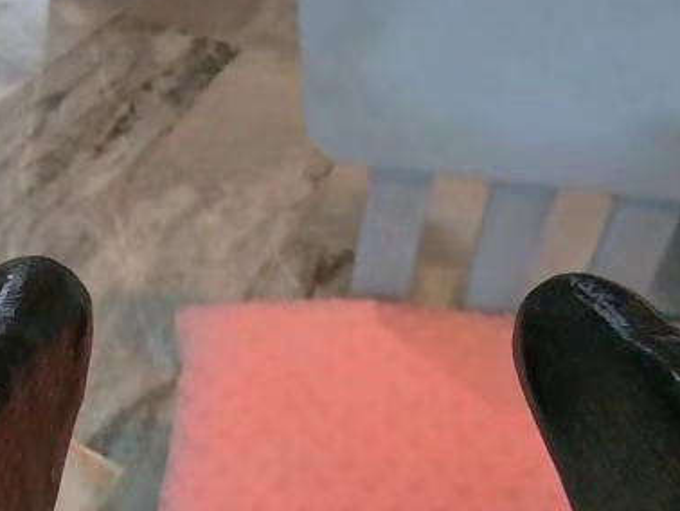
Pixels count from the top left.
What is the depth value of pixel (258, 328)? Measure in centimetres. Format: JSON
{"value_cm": 57.4}
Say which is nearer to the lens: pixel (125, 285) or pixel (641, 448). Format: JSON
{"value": "pixel (641, 448)"}
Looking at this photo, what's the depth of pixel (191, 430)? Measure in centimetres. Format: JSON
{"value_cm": 51.2}
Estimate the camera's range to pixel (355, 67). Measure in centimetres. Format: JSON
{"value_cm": 49.5}
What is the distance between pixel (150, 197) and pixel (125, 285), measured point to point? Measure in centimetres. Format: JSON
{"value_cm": 18.5}
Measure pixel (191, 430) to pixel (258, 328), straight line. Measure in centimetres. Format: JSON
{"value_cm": 10.0}
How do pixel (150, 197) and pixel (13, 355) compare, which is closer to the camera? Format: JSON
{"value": "pixel (13, 355)"}
